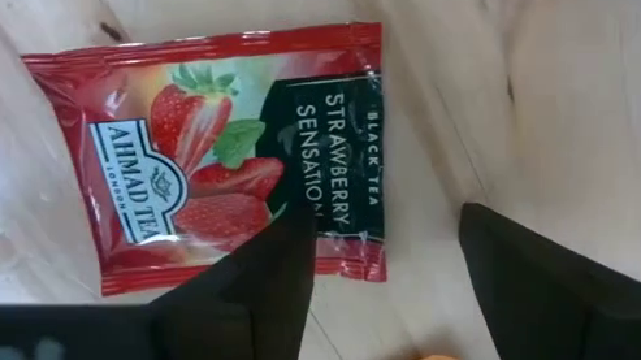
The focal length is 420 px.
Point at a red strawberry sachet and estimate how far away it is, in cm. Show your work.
Pixel: (222, 126)
Opposite edges: (75, 167), (381, 151)
Span in pixels = sqrt((381 - 75)**2 + (167 - 151)**2) = 306 px
Physical span ~ 6.7 cm
Depth = focal length * physical span / span in pixels = 420 * 6.7 / 306 = 9.2 cm
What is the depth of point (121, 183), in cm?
9.0
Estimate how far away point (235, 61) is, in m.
0.088
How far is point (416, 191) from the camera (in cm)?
9.8
